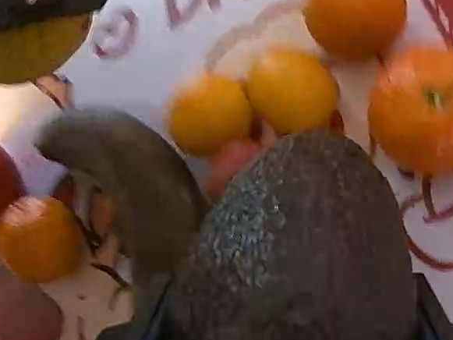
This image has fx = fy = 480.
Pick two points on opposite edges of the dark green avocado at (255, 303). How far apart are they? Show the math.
Physical size ~ 5.4 cm
Endpoints: (166, 308), (414, 296)
Size in pixels = sqrt((414 - 166)**2 + (308 - 296)**2) = 248 px
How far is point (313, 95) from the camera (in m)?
0.173
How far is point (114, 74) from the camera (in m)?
0.235
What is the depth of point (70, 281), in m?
0.208
